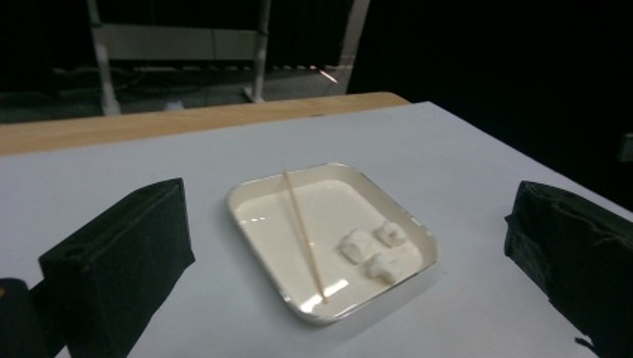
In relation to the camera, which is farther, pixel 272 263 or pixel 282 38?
pixel 282 38

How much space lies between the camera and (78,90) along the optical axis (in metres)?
1.616

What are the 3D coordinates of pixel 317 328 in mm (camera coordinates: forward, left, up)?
(219, 0, -101)

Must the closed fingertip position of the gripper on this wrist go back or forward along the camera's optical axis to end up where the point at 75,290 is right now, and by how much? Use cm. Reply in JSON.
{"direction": "back", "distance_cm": 5.9}

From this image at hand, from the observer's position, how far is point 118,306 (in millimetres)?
62

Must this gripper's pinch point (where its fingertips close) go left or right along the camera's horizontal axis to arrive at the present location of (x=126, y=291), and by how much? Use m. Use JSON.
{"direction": "left", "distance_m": 0.047}

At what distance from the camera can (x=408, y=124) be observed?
1.725 ft

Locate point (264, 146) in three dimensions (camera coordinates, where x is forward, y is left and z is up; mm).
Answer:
(389, 62, 39)

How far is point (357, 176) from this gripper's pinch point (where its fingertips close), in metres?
0.239

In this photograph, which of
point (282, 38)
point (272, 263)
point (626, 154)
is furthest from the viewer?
point (282, 38)

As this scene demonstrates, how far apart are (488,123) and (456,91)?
0.488 feet

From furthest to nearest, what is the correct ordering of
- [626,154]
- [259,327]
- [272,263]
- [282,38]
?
[282,38] > [626,154] > [272,263] > [259,327]

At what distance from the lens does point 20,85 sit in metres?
1.374

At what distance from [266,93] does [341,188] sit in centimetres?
182.7

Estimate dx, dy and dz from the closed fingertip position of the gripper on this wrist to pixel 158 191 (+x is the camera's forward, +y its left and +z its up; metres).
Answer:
(-0.036, 0.047, 0.004)

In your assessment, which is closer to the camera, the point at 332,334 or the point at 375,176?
the point at 332,334

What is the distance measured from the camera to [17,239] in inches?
8.96

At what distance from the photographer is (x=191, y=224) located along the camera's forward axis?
0.889ft

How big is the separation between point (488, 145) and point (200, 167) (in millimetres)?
445

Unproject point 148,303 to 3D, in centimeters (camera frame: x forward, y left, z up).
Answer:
(7.1, 3.7, -2.7)

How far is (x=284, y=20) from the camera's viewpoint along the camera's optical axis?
2.172m

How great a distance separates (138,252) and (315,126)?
0.403m

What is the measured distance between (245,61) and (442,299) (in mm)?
2187

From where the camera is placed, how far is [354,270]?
26.4 cm

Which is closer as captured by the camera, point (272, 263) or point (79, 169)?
point (272, 263)

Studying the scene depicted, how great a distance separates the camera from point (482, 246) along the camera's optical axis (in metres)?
0.321
